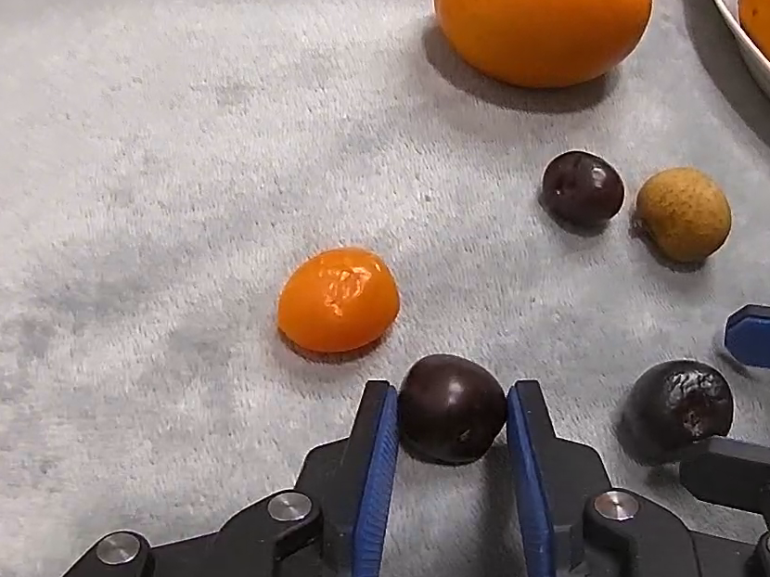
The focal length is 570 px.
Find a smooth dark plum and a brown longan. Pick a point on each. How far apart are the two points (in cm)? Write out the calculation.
Smooth dark plum: at (451, 414), depth ≈ 11.2 cm
Brown longan: at (682, 213), depth ≈ 15.5 cm
Difference across the image ≈ 7.9 cm
Depth difference = 15.5 - 11.2 = 4.3 cm
Distance = sqrt(difference across the image^2 + depth difference^2) = sqrt(7.9^2 + 4.3^2) = 9.0 cm
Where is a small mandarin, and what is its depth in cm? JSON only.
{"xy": [338, 299], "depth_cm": 12.3}
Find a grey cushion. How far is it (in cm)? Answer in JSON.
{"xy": [46, 190], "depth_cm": 13.2}
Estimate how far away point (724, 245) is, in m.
0.175
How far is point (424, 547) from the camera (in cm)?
11.0
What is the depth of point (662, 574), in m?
0.062
